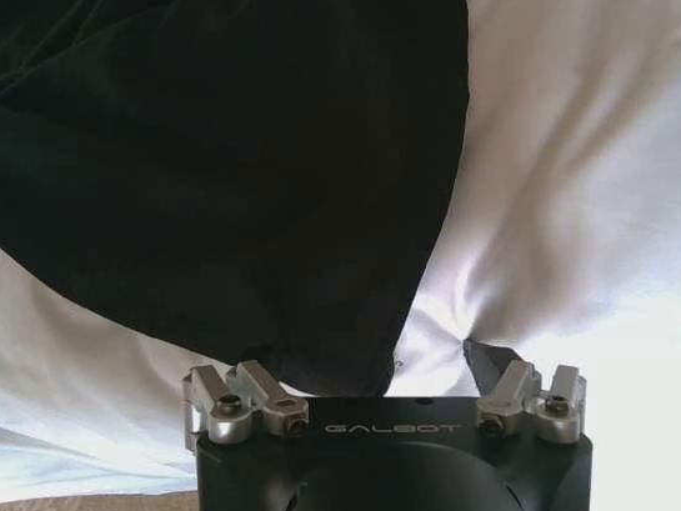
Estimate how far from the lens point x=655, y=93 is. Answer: ~17.4 cm
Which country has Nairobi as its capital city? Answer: Kenya
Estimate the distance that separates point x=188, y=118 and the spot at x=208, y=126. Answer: ~1.5 cm
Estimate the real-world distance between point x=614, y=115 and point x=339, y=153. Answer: ~11.3 cm
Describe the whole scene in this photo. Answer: A robot gripper marked GALBOT is seen from above at the bottom of the view, close to some cloth. A large dark piece lies across the upper left, over a pale, wrinkled sheet-like surface. Bright light falls on the right side, and a strip of brown surface shows at the lower left.
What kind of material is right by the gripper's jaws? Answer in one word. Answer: Fabric
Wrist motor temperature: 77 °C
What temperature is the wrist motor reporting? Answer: 77 °C
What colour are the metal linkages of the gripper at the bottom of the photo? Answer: The metal linkages are silver.
